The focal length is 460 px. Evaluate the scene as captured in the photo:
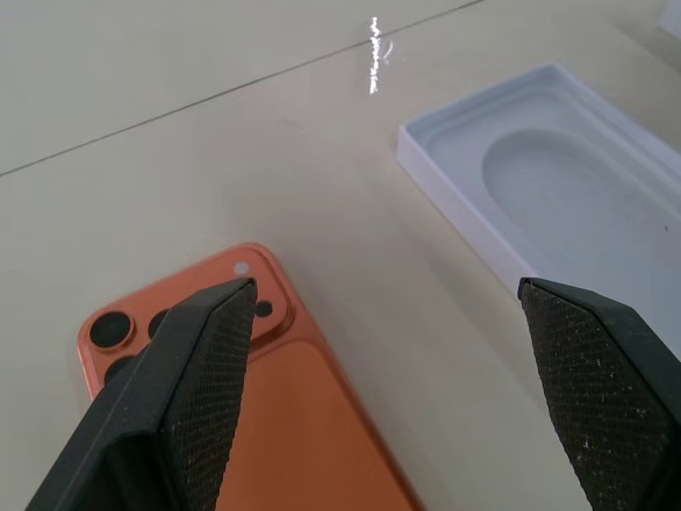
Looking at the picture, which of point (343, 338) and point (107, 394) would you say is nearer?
point (107, 394)

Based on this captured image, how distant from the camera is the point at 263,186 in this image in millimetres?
214

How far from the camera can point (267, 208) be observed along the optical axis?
0.680 ft

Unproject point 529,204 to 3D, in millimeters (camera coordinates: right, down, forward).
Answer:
(86, -23, 207)

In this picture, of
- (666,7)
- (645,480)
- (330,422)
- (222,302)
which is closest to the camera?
(645,480)

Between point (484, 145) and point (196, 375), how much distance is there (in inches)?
7.57

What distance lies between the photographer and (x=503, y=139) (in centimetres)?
22.6

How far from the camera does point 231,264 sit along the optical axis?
0.176 m

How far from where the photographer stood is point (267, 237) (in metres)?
0.199

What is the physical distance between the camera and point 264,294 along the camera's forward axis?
0.552 feet

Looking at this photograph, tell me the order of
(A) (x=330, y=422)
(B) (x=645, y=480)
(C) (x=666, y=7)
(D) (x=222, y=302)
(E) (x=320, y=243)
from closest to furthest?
(B) (x=645, y=480), (D) (x=222, y=302), (A) (x=330, y=422), (E) (x=320, y=243), (C) (x=666, y=7)

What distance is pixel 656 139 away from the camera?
0.692ft

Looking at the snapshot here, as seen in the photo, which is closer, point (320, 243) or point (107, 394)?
point (107, 394)

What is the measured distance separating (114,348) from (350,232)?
0.102 meters

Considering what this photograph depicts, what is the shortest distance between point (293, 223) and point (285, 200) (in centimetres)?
1.4

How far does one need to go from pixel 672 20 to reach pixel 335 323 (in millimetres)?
282

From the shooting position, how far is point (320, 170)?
0.221m

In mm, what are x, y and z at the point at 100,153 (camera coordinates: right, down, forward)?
(-118, -50, 226)

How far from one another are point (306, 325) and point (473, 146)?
0.123 metres

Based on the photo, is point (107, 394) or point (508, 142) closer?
point (107, 394)

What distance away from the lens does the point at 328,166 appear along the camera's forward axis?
22.2cm

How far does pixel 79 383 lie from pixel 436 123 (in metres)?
0.187

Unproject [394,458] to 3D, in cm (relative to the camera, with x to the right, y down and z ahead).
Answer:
(1.7, 6.6, 14.8)
